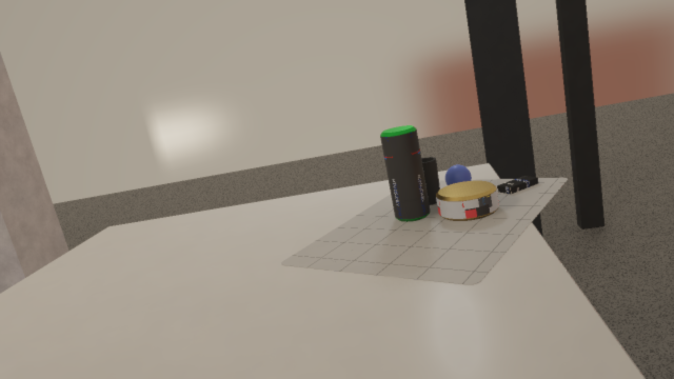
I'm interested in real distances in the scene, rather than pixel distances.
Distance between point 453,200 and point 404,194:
71 mm
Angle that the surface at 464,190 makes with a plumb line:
90 degrees
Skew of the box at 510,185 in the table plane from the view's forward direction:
66 degrees
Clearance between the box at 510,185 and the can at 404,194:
118 mm
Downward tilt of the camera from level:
14 degrees
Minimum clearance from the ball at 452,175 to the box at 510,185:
48 mm
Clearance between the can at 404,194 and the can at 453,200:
13 mm
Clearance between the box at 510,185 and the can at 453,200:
43 mm
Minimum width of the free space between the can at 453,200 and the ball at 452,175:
53 mm
